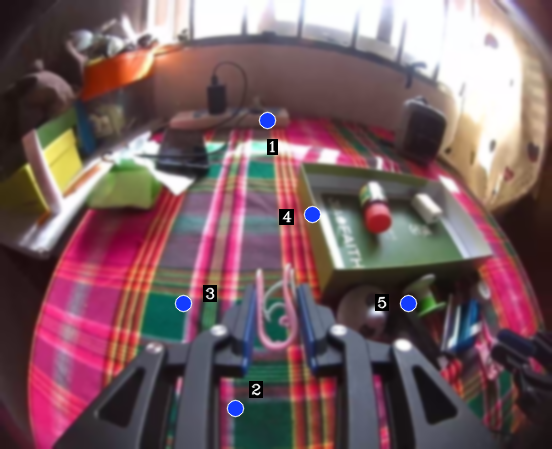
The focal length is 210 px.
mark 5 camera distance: 0.133 meters
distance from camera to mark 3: 0.149 meters
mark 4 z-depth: 0.185 meters
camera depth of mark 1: 0.392 meters
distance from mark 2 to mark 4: 0.165 meters
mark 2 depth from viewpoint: 0.101 meters
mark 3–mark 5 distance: 0.175 meters
